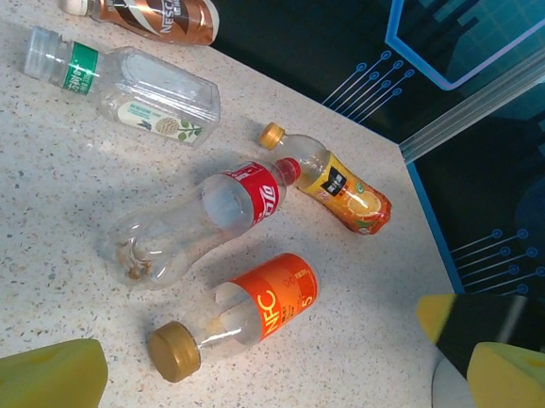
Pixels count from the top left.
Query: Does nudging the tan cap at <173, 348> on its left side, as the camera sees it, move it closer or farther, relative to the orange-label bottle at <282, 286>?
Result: closer
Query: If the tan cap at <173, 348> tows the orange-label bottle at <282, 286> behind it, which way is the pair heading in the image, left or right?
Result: left
